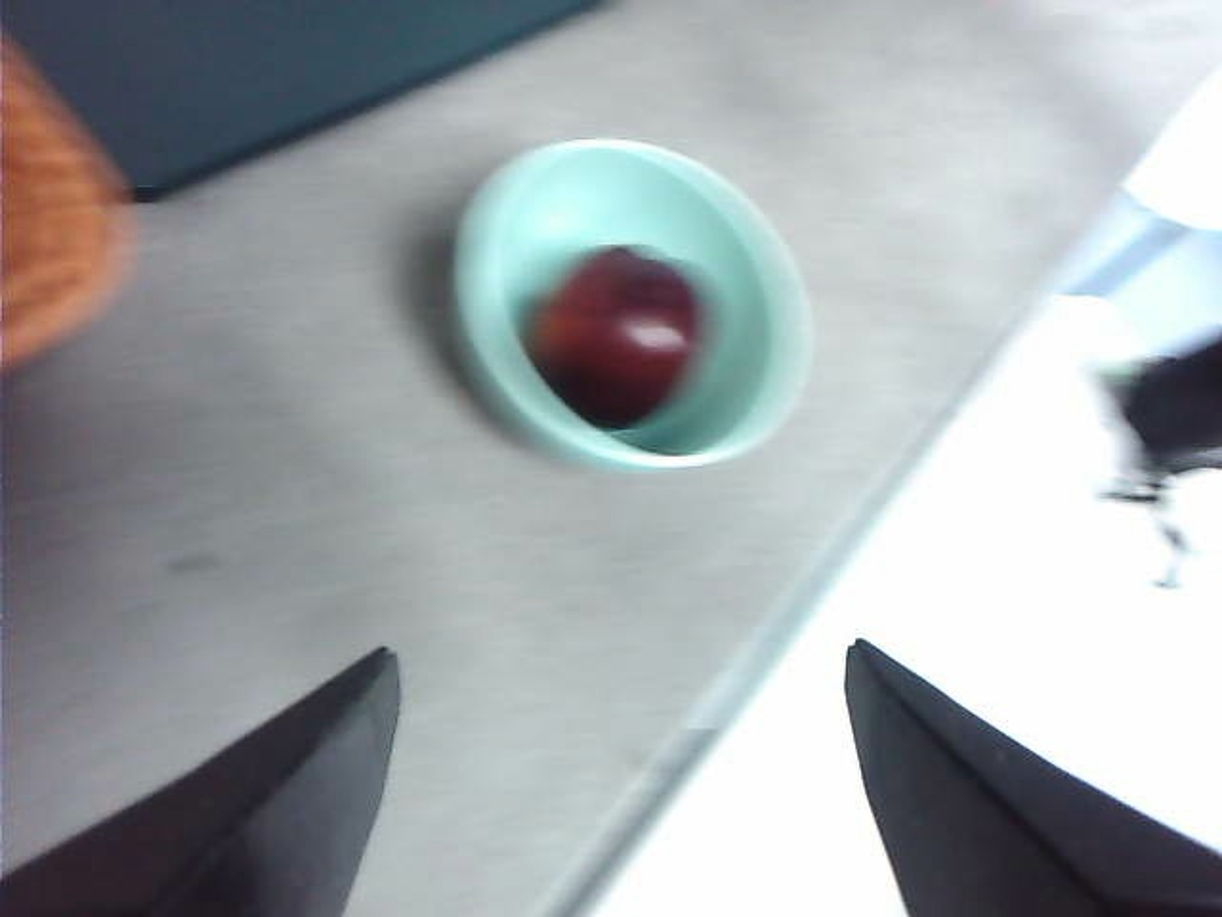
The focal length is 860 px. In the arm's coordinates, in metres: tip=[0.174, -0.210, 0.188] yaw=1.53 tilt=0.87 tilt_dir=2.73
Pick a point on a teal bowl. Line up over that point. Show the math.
Teal bowl: pixel (569, 199)
Going straight down, the gripper lands at: (416, 775)
Offset right in the image ≈ 0.029 m
Offset up in the image ≈ 0.195 m
Image right, in the arm's axes = (cos(yaw), sin(yaw)) = (cos(1.53), sin(1.53)) = (0.041, 0.999)
Image up, in the arm's axes = (-sin(yaw), cos(yaw)) = (-0.999, 0.041)
Move = offset right * image right + offset up * image up = 0.029 * (0.041, 0.999) + 0.195 * (-0.999, 0.041) = (-0.194, 0.037) m
Goal = tip + move = (0.174, -0.210) + (-0.194, 0.037) = (-0.020, -0.173) m
Distance to move = sqrt((-0.194)^2 + 0.037^2) = 0.197 m
Lined up before moving (within 0.02 m)? 0.197 >= 0.02, so no
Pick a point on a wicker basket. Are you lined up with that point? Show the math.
Wicker basket: pixel (65, 214)
Going straight down, the gripper lands at: (416, 775)
Offset right in the image ≈ -0.108 m
Offset up in the image ≈ 0.117 m
Image right, in the arm's axes = (cos(yaw), sin(yaw)) = (cos(1.53), sin(1.53)) = (0.041, 0.999)
Image up, in the arm's axes = (-sin(yaw), cos(yaw)) = (-0.999, 0.041)
Move = offset right * image right + offset up * image up = -0.108 * (0.041, 0.999) + 0.117 * (-0.999, 0.041) = (-0.121, -0.103) m
Goal = tip + move = (0.174, -0.210) + (-0.121, -0.103) = (0.053, -0.313) m
Distance to move = sqrt((-0.121)^2 + (-0.103)^2) = 0.159 m
Lined up (within 0.02 m)? 0.159 >= 0.02, so no
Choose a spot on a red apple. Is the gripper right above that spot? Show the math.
Red apple: pixel (613, 339)
Going straight down, the gripper lands at: (416, 775)
Offset right in the image ≈ 0.041 m
Offset up in the image ≈ 0.131 m
Image right, in the arm's axes = (cos(yaw), sin(yaw)) = (cos(1.53), sin(1.53)) = (0.041, 0.999)
Image up, in the arm's axes = (-sin(yaw), cos(yaw)) = (-0.999, 0.041)
Move = offset right * image right + offset up * image up = 0.041 * (0.041, 0.999) + 0.131 * (-0.999, 0.041) = (-0.129, 0.046) m
Goal = tip + move = (0.174, -0.210) + (-0.129, 0.046) = (0.045, -0.164) m
Distance to move = sqrt((-0.129)^2 + 0.046^2) = 0.137 m
Lined up (within 0.02 m)? 0.137 >= 0.02, so no
